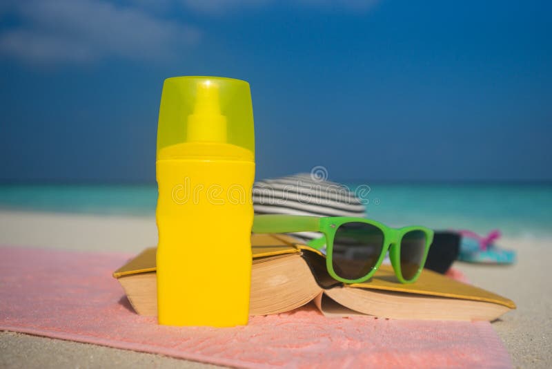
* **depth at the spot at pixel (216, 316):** 49.5cm
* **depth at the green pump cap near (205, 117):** 48.3cm
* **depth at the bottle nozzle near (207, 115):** 48.4cm
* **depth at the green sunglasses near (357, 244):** 57.0cm
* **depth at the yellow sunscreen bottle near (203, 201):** 48.8cm
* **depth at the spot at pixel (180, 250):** 48.9cm
